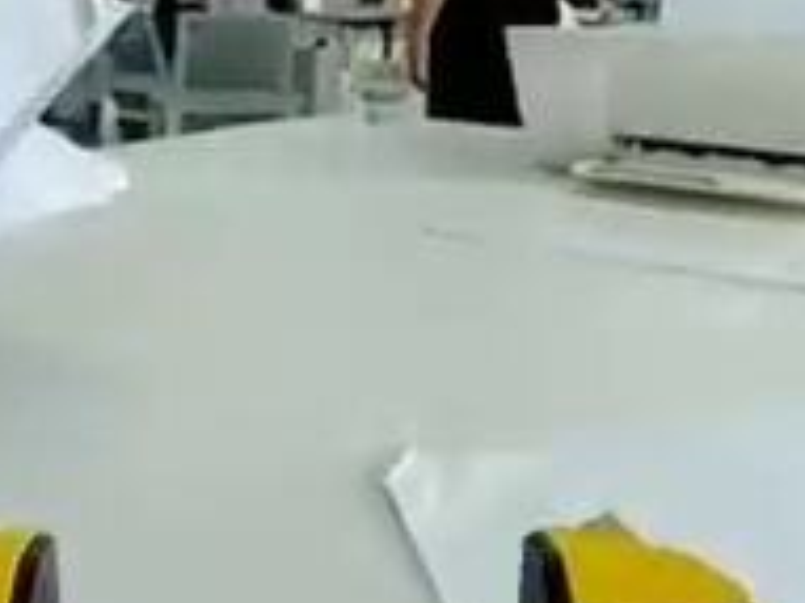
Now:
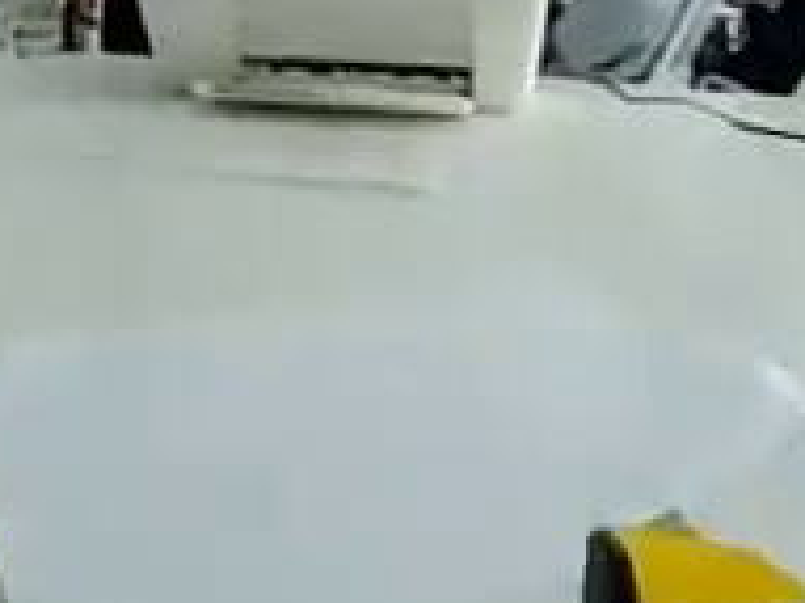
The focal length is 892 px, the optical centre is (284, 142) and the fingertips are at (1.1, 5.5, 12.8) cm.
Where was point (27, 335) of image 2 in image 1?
[477, 435]
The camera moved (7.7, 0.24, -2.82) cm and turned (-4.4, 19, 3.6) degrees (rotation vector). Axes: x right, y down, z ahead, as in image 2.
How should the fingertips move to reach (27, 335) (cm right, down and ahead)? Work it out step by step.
In image 1: (477, 435)
Lens distortion: too large to triangulate
Depth by eye ≈ 35.5 cm
Right of the camera ≈ -10.7 cm
Down from the camera ≈ 8.1 cm
From the fingertips = (right, down, depth) − fingertips = (-10.7, 8.1, 35.5) − (1.1, 5.5, 12.8) = (-11.8, 2.6, 22.7) cm
Is that point where the fingertips would close? no
